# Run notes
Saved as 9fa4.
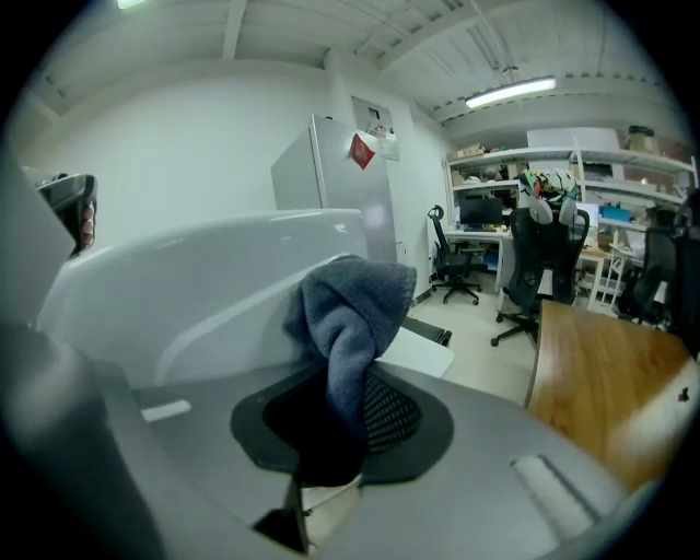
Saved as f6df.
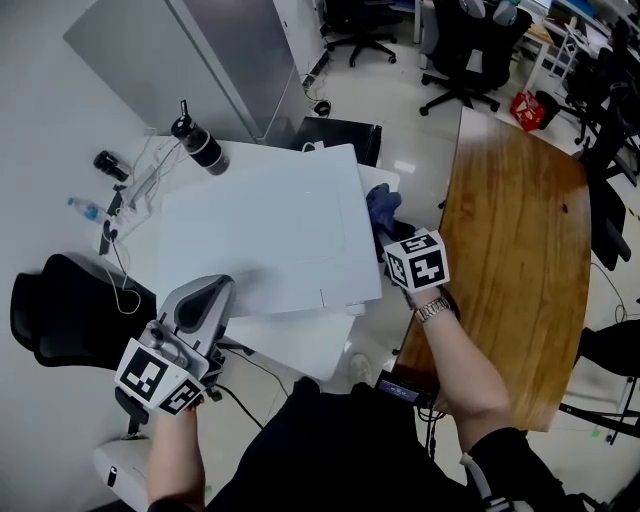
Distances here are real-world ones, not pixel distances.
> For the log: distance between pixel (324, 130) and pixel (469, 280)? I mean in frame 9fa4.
roughly 2.630 meters
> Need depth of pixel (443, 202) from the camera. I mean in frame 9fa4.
roughly 2.288 meters
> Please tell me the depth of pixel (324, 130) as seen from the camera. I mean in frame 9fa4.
roughly 0.576 meters
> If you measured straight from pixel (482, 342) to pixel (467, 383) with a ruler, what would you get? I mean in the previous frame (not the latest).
roughly 0.475 meters
